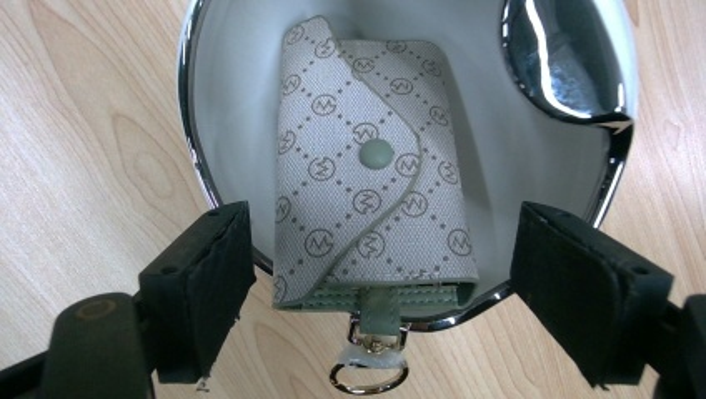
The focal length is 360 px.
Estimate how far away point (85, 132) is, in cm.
16.6
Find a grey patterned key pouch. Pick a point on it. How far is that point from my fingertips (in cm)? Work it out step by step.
Where the fingertips would meet: at (381, 220), depth ≈ 11.2 cm
Grey patterned key pouch: at (375, 167), depth ≈ 9.4 cm
Ahead = object depth - fingertip depth = 9.4 - 11.2 = -1.8 cm
Right of the fingertips ≈ -0.3 cm
Down from the fingertips ≈ -1.5 cm
Total distance = √(ahead² + right² + down²) = √((-1.8)² + (-0.3)² + (-1.5)²) = 2.4 cm
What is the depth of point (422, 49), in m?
0.13
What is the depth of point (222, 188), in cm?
10.5
